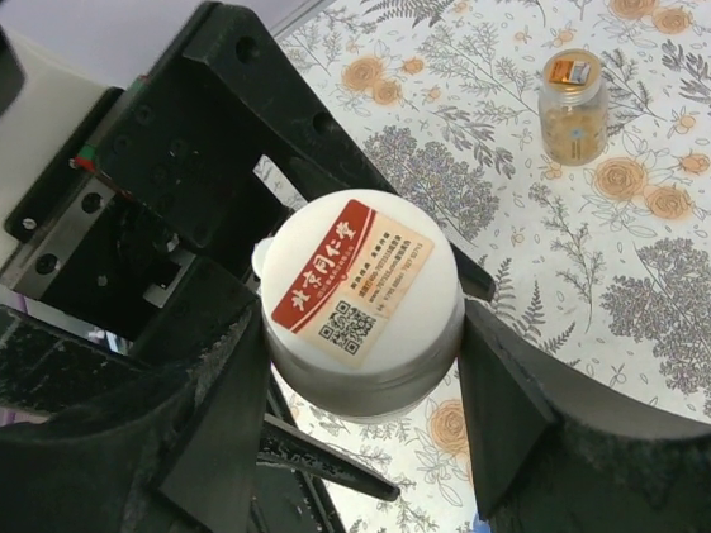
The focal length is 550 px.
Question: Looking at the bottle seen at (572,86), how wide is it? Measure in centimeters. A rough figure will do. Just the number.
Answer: 5

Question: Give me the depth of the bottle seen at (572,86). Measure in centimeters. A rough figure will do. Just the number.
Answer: 38

